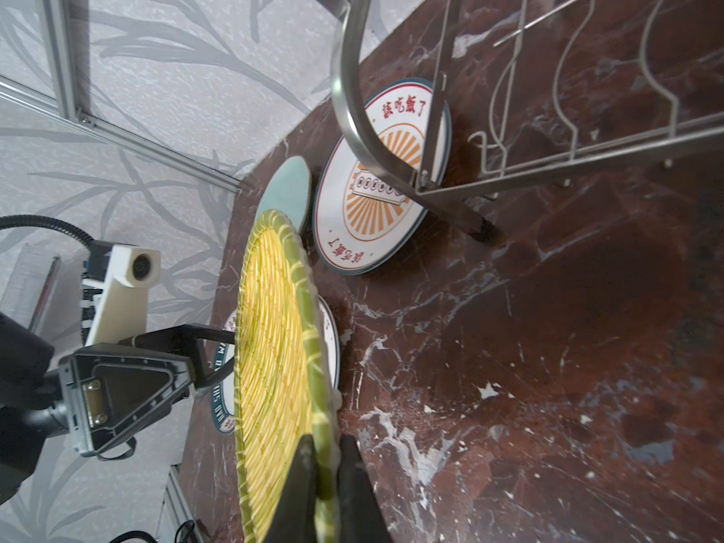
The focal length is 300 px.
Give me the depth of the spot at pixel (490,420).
8.4 inches.
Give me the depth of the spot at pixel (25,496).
21.1 inches.
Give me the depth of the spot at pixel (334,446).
3.2 inches.
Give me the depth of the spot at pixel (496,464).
8.1 inches.
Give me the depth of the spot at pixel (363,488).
2.8 inches.
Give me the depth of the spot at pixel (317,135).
20.0 inches.
